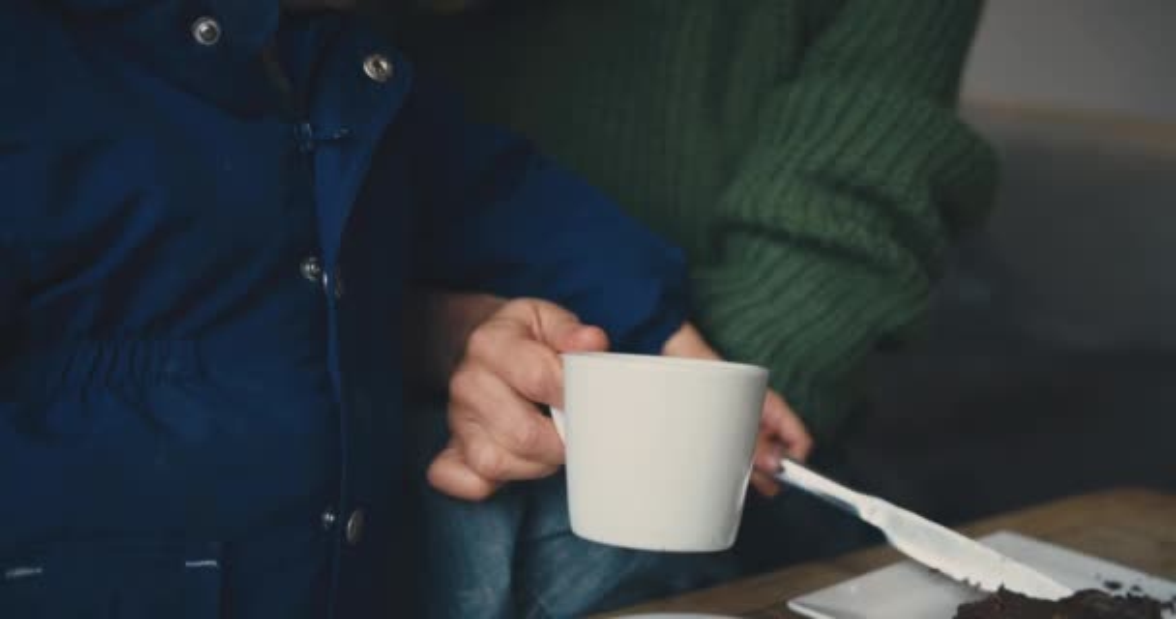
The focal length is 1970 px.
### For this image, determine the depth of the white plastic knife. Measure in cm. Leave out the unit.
87.6

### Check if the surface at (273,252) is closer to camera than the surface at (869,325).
Yes

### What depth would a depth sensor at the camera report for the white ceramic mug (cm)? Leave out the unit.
80.7

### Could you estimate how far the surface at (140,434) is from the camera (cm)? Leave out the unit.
84.8

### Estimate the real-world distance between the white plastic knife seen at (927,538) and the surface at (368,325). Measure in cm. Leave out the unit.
28.2

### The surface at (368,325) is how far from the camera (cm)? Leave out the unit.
94.7

